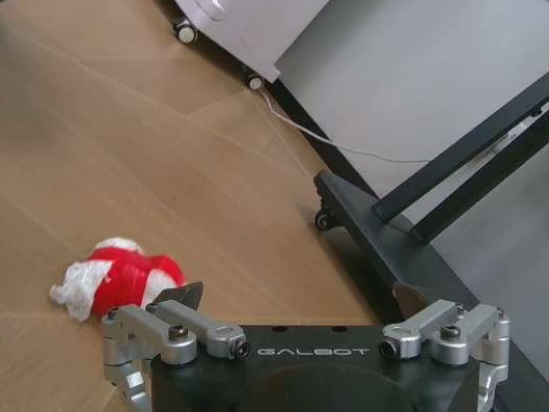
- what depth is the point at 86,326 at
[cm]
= 28.7
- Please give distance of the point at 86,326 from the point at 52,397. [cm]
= 5.6
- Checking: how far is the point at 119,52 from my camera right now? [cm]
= 69.8
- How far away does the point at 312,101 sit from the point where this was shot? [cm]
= 135.8
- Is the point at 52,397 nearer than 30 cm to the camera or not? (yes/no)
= yes
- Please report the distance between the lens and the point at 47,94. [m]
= 0.450
